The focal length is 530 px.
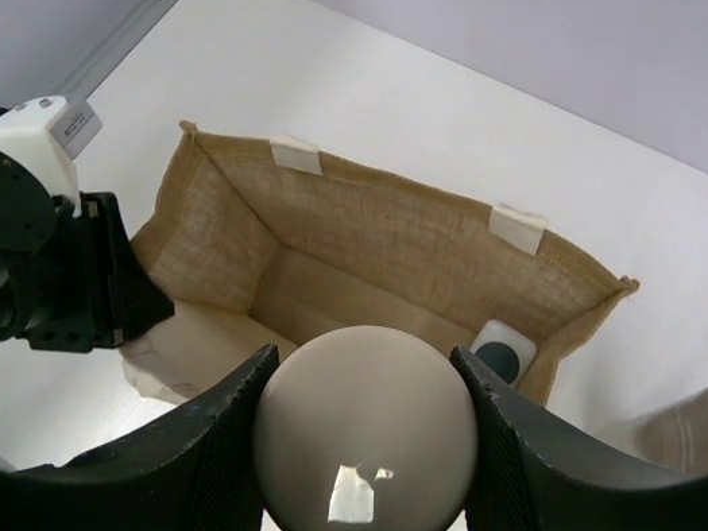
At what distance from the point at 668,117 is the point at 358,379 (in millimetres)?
647

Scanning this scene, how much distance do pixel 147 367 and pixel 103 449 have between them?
1.007ft

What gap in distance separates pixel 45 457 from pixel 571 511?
2.089ft

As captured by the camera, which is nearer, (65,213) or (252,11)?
(65,213)

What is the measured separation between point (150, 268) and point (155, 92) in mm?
433

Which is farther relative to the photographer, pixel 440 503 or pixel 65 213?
pixel 65 213

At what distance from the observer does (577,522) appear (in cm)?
6.0

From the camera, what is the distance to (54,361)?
1.974 feet

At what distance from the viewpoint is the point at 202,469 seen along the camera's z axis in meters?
0.080

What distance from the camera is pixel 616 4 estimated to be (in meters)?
0.524

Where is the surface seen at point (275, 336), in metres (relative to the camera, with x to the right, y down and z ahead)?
(-0.085, 0.078, 0.582)

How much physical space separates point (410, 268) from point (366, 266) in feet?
0.212

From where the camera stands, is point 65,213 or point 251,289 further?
point 251,289

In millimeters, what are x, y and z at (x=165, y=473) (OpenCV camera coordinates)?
(-24, 26, 67)

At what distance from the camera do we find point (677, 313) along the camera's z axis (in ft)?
1.887

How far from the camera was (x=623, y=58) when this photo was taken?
0.570 meters

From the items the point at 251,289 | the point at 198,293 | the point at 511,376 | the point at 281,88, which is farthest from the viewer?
the point at 281,88

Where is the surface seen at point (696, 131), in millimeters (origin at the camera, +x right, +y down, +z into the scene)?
(397, -156, 594)

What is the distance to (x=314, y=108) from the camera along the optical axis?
0.708 m

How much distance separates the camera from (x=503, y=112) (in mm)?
689

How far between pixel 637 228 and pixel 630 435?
27.8 cm

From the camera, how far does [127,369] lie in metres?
0.363

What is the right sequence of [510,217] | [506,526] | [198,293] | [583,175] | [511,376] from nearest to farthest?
[506,526], [510,217], [511,376], [198,293], [583,175]
